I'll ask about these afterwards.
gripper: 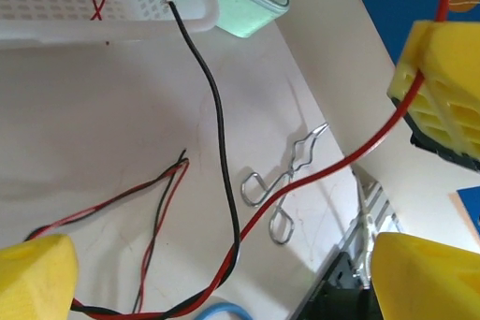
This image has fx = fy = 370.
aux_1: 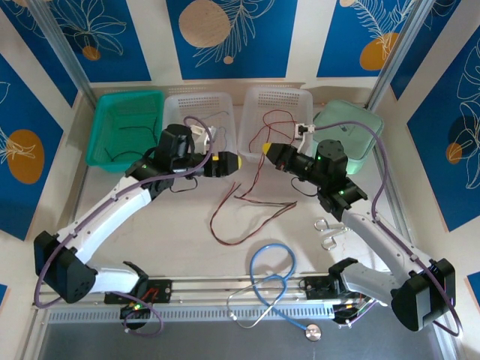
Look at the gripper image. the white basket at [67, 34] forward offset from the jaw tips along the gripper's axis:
0.200 m
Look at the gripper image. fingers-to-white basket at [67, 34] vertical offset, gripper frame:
0.009 m up
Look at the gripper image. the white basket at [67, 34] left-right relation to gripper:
Left
